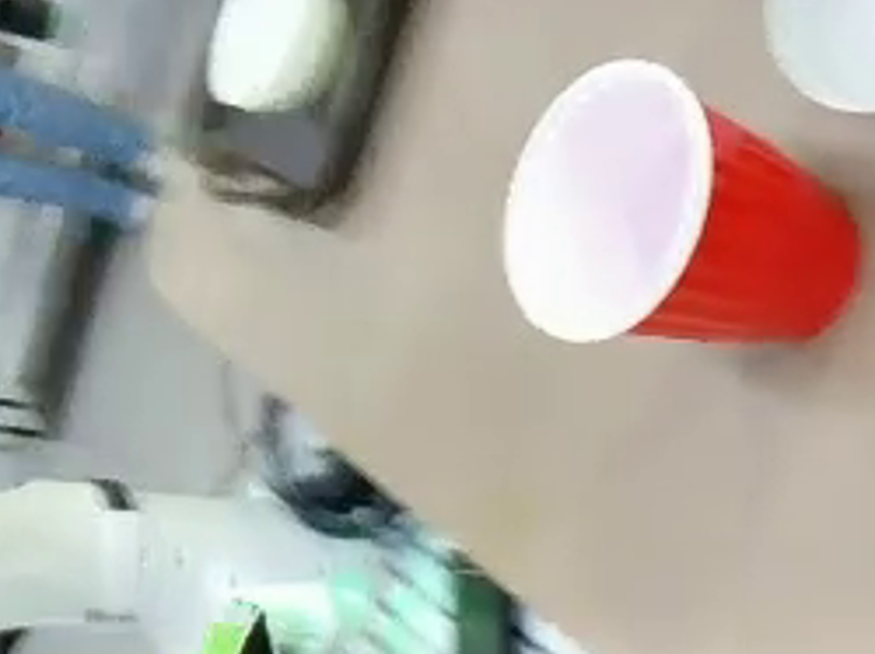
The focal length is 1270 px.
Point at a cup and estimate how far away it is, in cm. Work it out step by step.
Position in the image: (631, 155)
Opposite edges: (509, 201), (841, 201)
Apparent size = 841 - 509 = 332 px
Actual size: about 12.4 cm
Depth = focal length * actual size / apparent size = 1270 * 12.4 / 332 = 47.4 cm
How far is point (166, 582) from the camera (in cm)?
91.7
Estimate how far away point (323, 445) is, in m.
0.982
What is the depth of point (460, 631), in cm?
84.4
